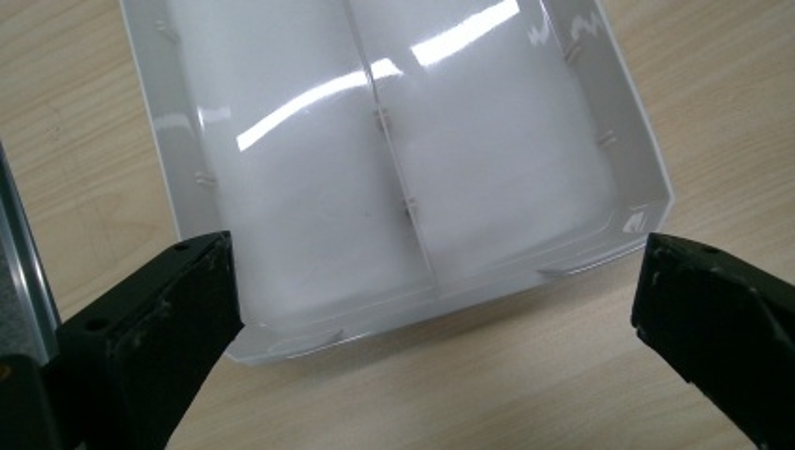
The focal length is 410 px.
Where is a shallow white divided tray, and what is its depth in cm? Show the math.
Location: (407, 139)
Edges: (169, 187), (627, 73)
Size in pixels = sqrt((627 - 169)^2 + (187 - 73)^2) = 472 px
Physical size ≈ 20.0 cm
Depth = focal length * physical size / size in pixels = 410 * 20.0 / 472 = 17.4 cm
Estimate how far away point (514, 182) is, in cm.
16.7
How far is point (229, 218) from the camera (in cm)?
18.0
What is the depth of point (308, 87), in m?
0.180
